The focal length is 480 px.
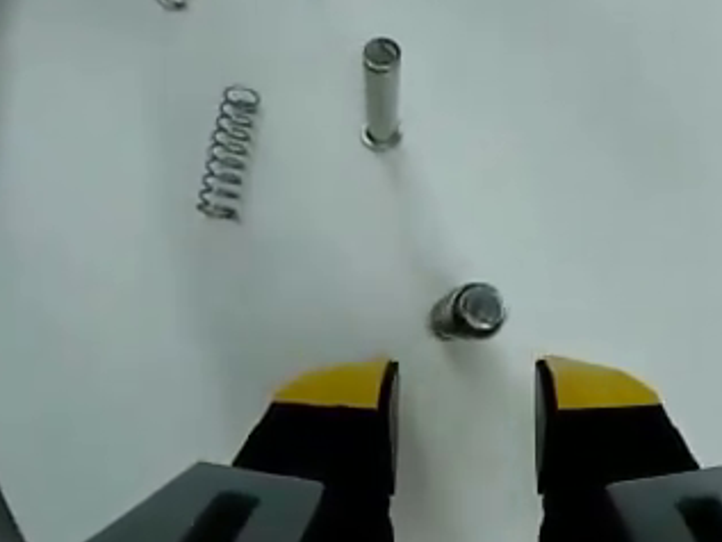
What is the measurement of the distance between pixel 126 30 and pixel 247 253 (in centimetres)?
13.4

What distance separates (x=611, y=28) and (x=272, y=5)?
0.171 metres

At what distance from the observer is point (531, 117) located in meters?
0.188

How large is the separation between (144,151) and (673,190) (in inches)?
9.18

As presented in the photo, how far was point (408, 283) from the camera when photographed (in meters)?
0.178

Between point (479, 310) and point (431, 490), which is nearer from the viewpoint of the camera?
point (479, 310)

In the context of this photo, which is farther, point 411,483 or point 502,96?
point 502,96

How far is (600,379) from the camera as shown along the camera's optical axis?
0.092 meters

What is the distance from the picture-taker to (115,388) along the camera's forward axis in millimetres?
175

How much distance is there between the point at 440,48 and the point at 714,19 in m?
0.174

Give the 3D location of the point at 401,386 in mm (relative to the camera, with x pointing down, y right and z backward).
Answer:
(42, 13, -172)

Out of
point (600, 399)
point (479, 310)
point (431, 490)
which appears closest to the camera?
point (600, 399)

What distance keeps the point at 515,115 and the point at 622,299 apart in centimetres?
9.0

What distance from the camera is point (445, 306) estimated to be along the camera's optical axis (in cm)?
17.2

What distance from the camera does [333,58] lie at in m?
0.196

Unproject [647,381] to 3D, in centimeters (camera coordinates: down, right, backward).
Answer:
(5.1, 11.1, -16.8)

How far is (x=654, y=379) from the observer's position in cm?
16.8

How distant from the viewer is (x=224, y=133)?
19.0 centimetres

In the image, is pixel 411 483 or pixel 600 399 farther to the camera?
pixel 411 483

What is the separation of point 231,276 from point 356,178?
0.062m

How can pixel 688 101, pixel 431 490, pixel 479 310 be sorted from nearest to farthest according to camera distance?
1. pixel 479 310
2. pixel 431 490
3. pixel 688 101

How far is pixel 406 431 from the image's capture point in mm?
169

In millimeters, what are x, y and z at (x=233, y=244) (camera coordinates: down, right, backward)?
(-8, -49, -183)
